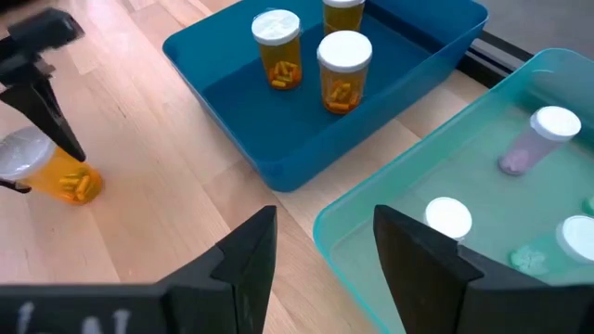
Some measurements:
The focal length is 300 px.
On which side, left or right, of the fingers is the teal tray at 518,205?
right

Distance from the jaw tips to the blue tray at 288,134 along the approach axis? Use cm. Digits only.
19.6

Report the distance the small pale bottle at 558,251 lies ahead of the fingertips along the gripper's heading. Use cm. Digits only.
5.8

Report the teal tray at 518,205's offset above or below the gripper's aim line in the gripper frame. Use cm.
5.9 down

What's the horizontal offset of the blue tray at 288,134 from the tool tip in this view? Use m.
0.019 to the left

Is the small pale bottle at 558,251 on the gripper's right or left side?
right

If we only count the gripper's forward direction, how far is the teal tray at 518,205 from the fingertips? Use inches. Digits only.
4.8

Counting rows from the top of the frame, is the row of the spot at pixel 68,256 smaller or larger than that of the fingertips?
larger

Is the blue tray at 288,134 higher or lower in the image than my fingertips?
higher

